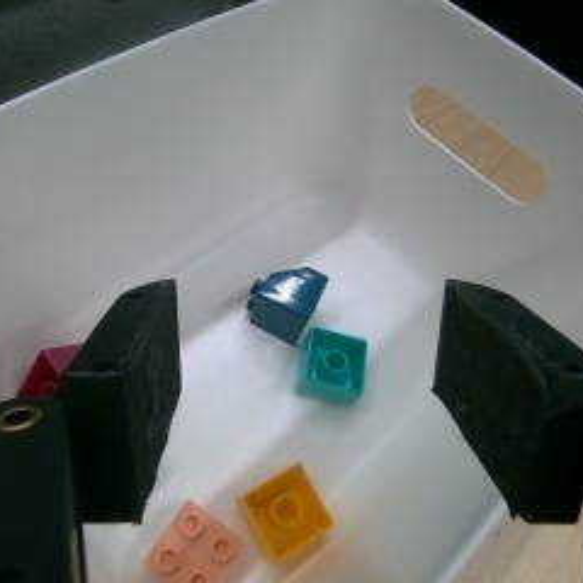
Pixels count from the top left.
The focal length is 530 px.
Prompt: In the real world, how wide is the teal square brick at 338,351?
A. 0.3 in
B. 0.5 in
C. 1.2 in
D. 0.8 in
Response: C.

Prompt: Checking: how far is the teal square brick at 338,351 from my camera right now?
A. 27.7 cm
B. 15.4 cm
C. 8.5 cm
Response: A.

